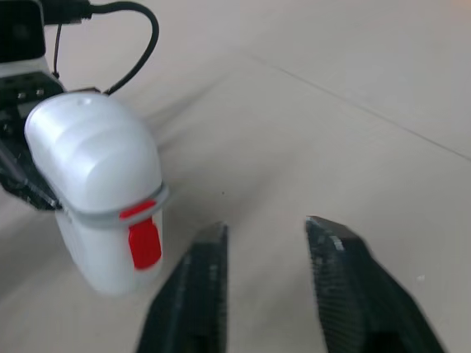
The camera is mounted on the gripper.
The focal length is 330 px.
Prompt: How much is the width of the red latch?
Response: roughly 0.5 in

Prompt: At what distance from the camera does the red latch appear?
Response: 5.6 in or so.

